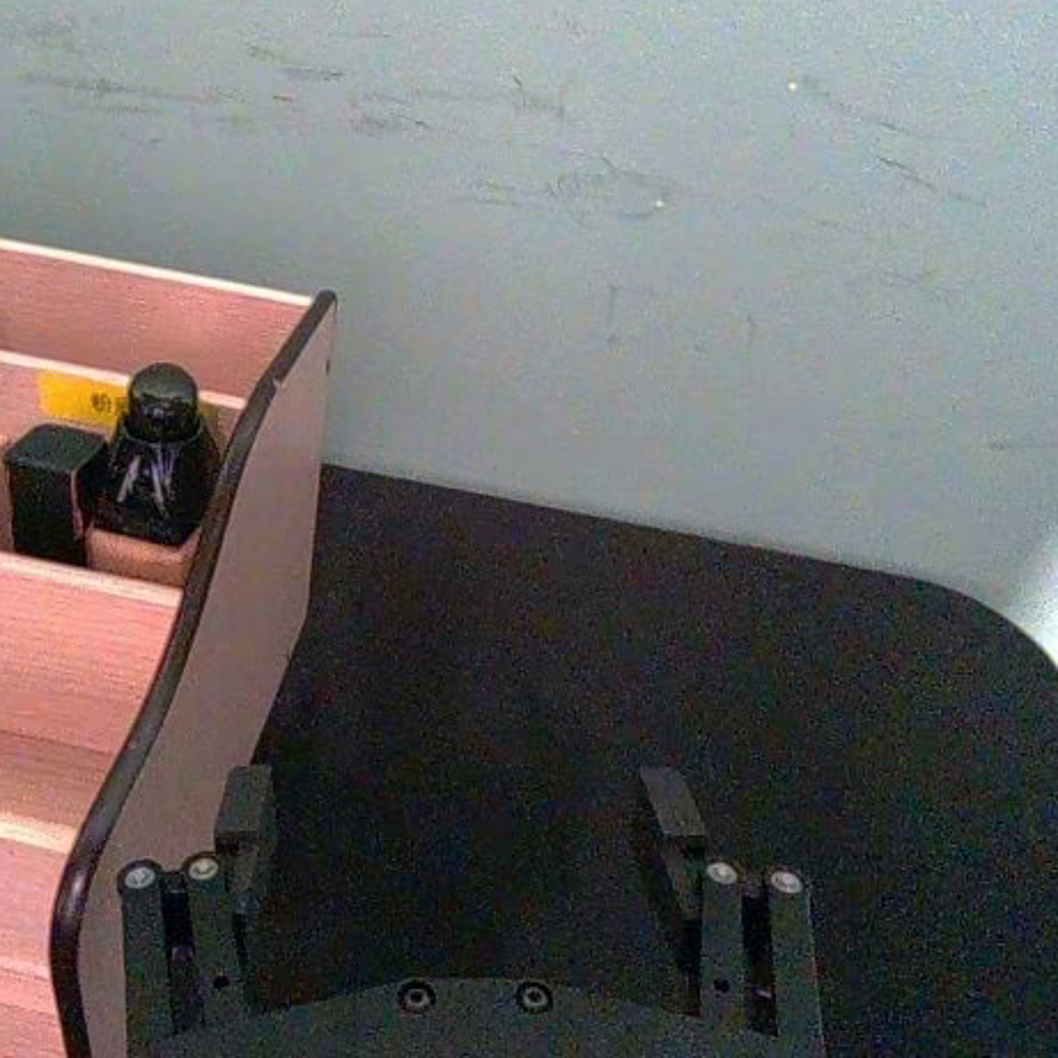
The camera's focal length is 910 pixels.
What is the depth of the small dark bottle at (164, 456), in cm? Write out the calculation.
Real size ≈ 4.2 cm
Opposite edges: (146, 537), (184, 369)
Apparent size = √((184 − 146)² + (537 − 369)²) = 172 px
Depth = focal length × real size ÷ apparent size = 910 × 4.2 ÷ 172 = 22.2 cm
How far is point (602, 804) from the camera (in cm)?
31.1
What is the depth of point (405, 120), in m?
0.369
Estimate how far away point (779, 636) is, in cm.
39.7
